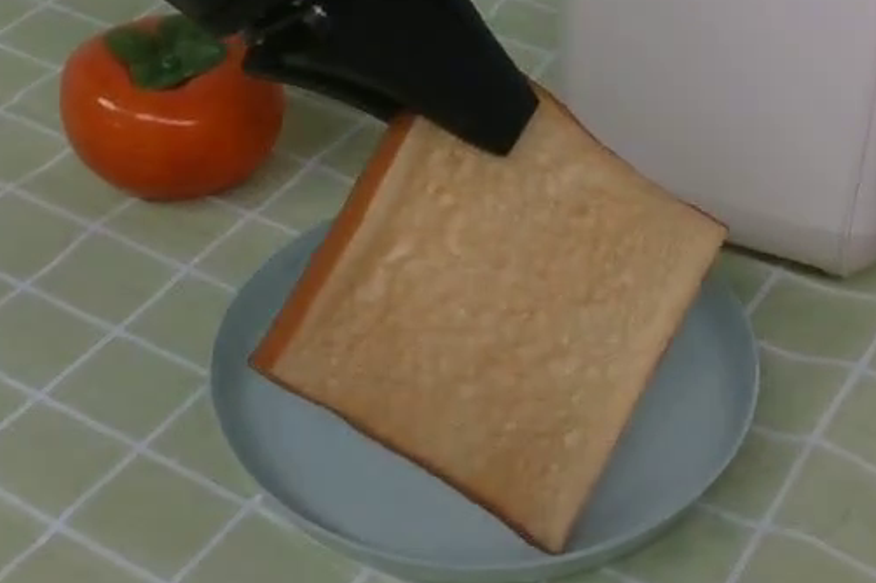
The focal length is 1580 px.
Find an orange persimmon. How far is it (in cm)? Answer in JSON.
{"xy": [173, 119], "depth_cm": 61.9}
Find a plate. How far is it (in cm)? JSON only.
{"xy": [351, 491], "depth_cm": 52.2}
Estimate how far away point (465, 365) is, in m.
0.472
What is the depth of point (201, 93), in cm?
62.5
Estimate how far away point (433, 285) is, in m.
0.468
